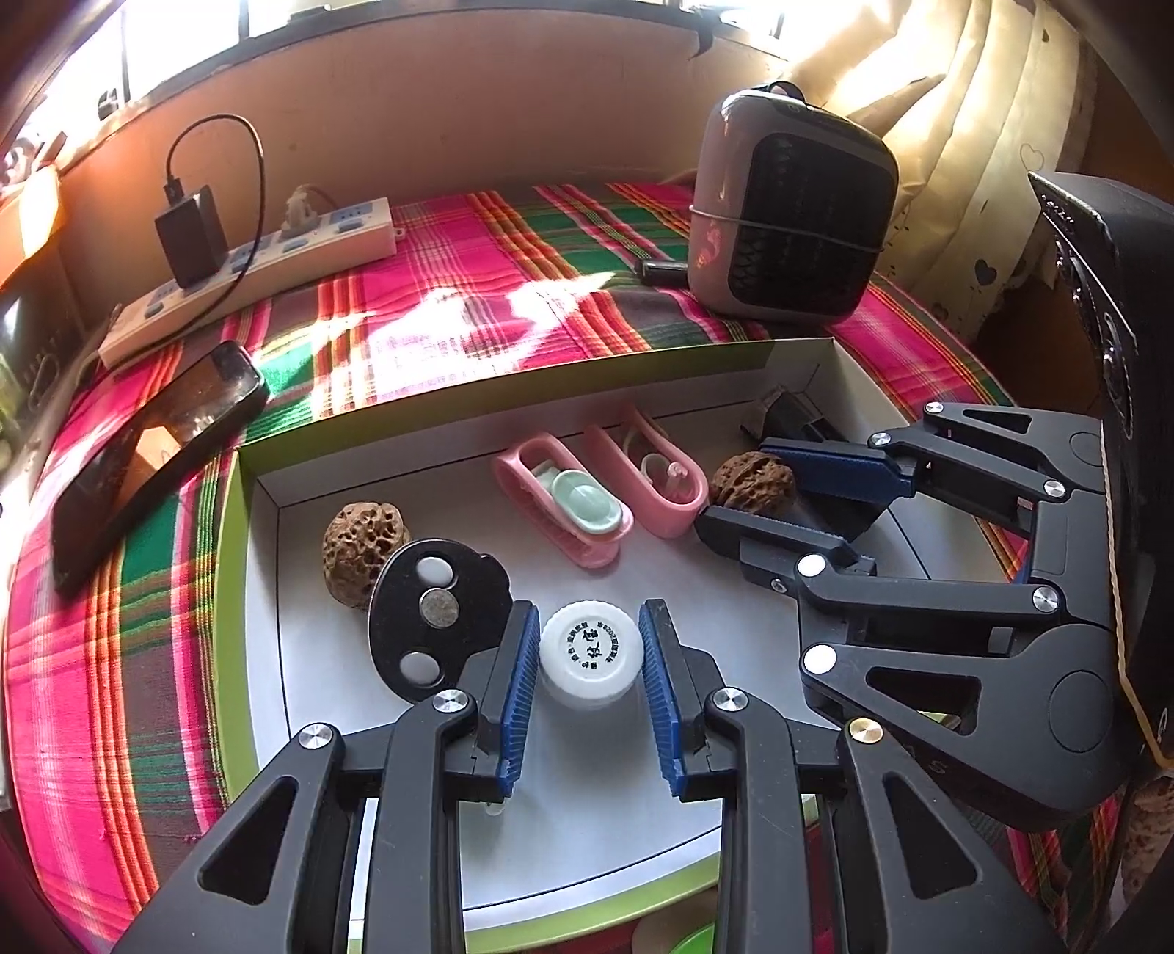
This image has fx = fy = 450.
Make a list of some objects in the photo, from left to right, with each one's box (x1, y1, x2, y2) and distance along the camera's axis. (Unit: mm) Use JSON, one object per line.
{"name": "white power strip", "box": [99, 198, 396, 368], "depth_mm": 231}
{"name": "black oval plastic part", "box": [368, 539, 512, 702], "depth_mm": 115}
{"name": "black plastic part", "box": [633, 259, 688, 288], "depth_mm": 247}
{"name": "gray portable speaker", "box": [688, 83, 898, 324], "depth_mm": 171}

